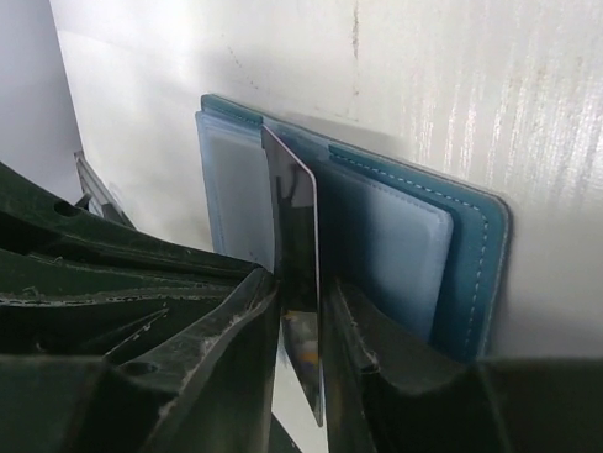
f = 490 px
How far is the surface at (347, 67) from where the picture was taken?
approximately 12.8 centimetres
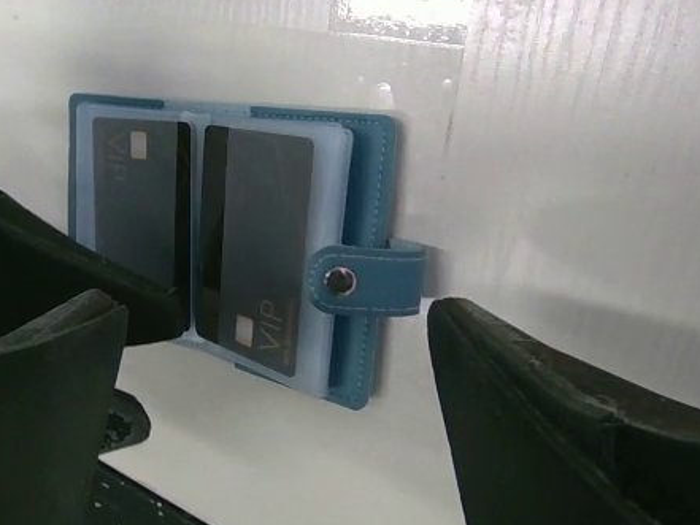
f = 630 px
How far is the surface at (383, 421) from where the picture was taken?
approximately 23.1 centimetres
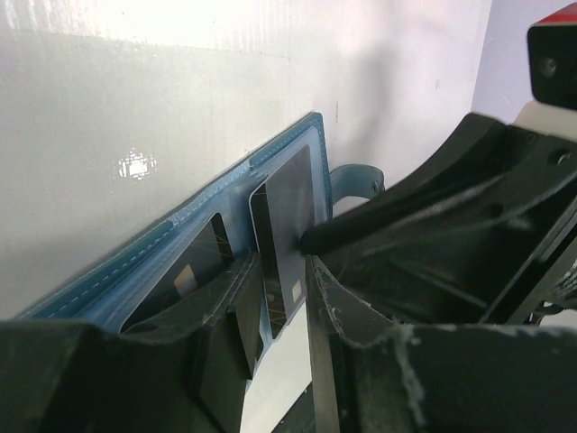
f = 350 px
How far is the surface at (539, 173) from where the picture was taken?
approximately 14.5 centimetres
